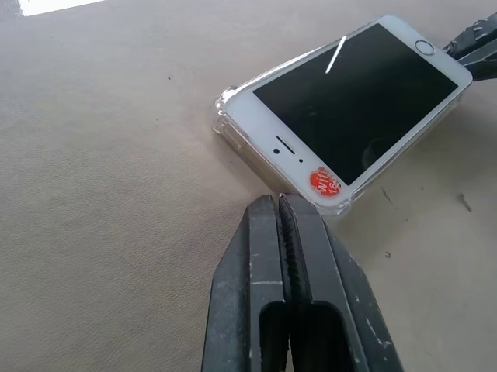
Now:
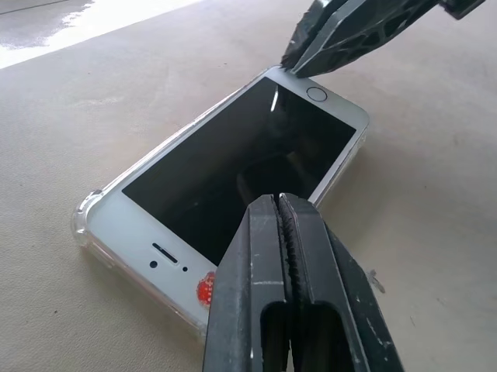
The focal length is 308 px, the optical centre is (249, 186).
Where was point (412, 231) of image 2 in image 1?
[467, 183]
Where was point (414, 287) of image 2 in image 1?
[465, 224]
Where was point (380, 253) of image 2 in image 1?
[438, 193]
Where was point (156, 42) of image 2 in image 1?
out of view
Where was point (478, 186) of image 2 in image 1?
out of view
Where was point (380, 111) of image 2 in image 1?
hidden
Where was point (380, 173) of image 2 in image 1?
[443, 135]
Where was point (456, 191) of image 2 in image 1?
out of view
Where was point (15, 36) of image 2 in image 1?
out of view
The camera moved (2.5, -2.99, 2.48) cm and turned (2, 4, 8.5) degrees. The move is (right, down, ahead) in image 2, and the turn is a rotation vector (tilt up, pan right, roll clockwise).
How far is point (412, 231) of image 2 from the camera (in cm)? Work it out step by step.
In image 1: (467, 183)
Lens distortion: small
Without the rotation = (467, 183) rotated by (-2, -4, -8.5) degrees = (434, 164)
Disparity in y = 164 - 231 = -67 px
Pixels from centre = 164 - 186 = -22 px
Depth = (focal length * move down - pixels from centre * move ahead) / disparity = (308 * (-2.99) - (-22) * 2.48) / (-67) = (-920.92 - (-54.56)) / (-67) = -866.36 / (-67) = 12.9 cm
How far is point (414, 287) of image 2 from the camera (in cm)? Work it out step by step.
In image 1: (465, 224)
Lens distortion: small
Without the rotation = (465, 224) rotated by (-2, -4, -8.5) degrees = (439, 203)
Disparity in y = 203 - 287 = -84 px
Pixels from centre = 203 - 186 = 17 px
Depth = (focal length * move down - pixels from centre * move ahead) / disparity = (308 * (-2.99) - 17 * 2.48) / (-84) = (-920.92 - 42.16) / (-84) = -963.08 / (-84) = 11.5 cm
